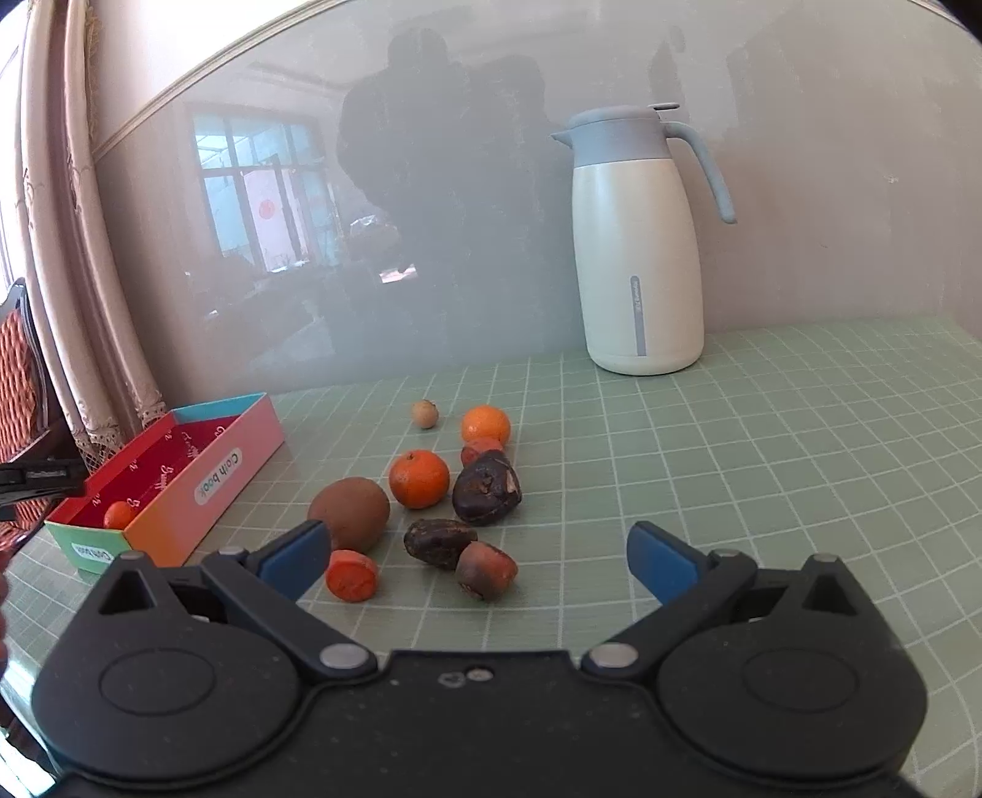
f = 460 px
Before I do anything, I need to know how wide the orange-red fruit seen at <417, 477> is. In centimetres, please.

4.1 centimetres

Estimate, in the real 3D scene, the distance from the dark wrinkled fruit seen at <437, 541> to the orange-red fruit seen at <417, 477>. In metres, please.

0.070 metres

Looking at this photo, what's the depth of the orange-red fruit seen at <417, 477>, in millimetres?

302 millimetres

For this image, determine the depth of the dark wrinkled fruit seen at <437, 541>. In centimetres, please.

24.1 centimetres

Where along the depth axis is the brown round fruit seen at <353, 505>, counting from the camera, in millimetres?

271 millimetres

